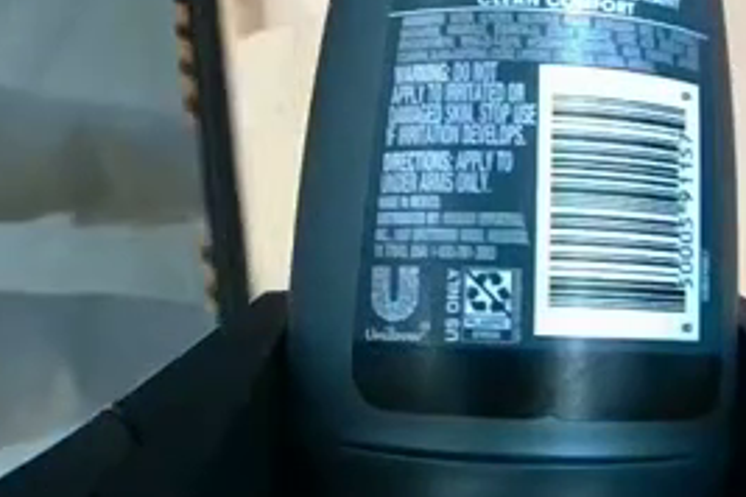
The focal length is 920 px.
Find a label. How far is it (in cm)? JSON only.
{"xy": [535, 233], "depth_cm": 7.3}
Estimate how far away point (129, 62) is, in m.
1.587
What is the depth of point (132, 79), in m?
1.581
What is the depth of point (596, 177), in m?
0.075
